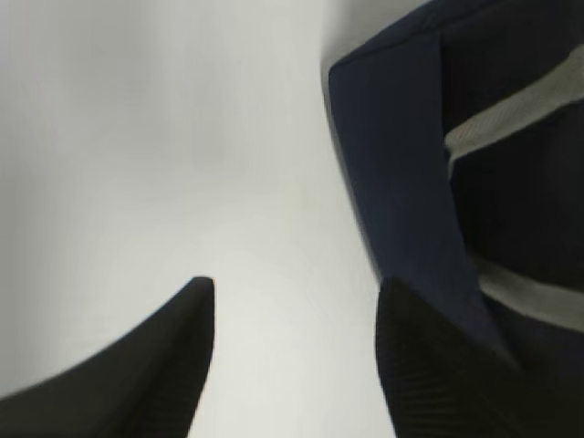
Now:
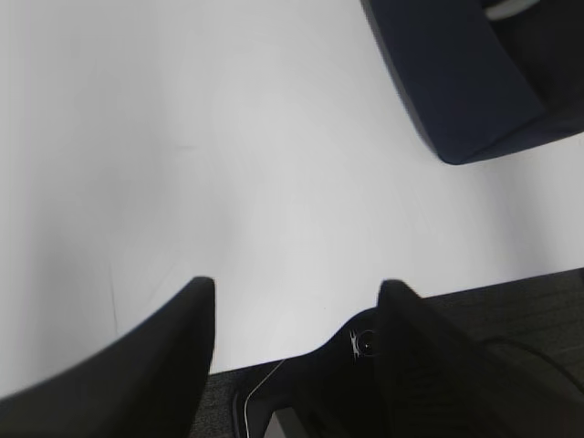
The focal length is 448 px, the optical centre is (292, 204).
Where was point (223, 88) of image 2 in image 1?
[161, 264]
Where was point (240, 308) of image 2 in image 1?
out of view
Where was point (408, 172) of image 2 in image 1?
[363, 356]
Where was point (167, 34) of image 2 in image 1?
[95, 200]
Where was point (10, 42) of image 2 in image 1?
out of view
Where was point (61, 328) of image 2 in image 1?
out of view
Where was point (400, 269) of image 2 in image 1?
out of view
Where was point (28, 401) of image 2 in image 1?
on the gripper
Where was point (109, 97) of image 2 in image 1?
[24, 281]
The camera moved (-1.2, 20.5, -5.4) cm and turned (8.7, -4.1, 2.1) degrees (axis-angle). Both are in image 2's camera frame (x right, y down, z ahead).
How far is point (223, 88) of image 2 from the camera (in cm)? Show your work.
Same point in image 1: (161, 264)
Lens distortion: small
With the camera's turn undone = (161, 264) rotated by (-8.7, 4.1, -2.1) degrees = (195, 338)
Disparity in y = 338 - 88 = 250 px
Pixels from centre = 338 - 204 = 134 px
Depth = (focal length * move down - pixels from centre * move ahead) / disparity = (448 * 20.5 - 134 * (-5.4)) / 250 = (9184 - (-723.6)) / 250 = 9907.6 / 250 = 39.6 cm
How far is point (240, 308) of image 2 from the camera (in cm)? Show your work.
Same point in image 1: out of view, so can't triangulate
Estimated depth ≈ 36.3 cm
